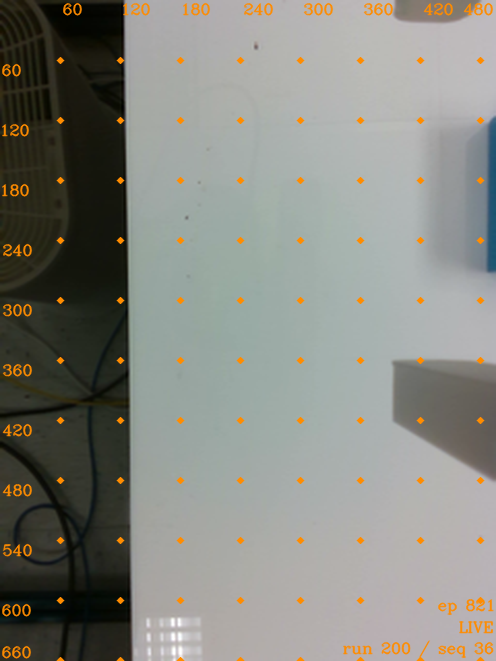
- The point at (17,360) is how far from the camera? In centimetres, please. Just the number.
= 124.9
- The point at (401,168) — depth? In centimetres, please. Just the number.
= 29.6
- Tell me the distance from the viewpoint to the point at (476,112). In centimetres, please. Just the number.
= 29.7
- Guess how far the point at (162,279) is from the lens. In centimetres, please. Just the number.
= 29.6
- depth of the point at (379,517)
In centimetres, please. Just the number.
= 29.6
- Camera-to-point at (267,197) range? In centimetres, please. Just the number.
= 29.6
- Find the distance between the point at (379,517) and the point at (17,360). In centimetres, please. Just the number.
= 108.1
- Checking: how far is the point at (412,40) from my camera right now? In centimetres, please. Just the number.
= 29.7
